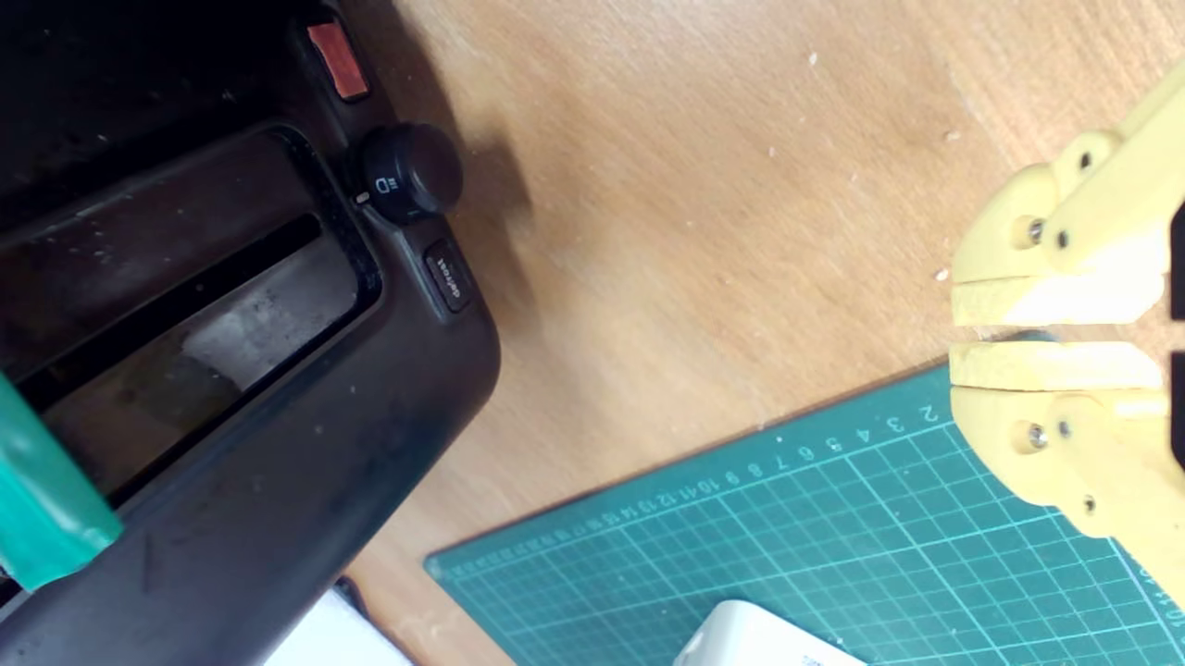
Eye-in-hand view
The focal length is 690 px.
Looking at the picture, what's the actual width of the black dial, in inches? Digits only.
1.5
Depth estimate for the green knob, please. In inches, please. Digits only.
5.9
Compute the depth of the black dial in camera coordinates. In inches, please. Digits only.
10.5
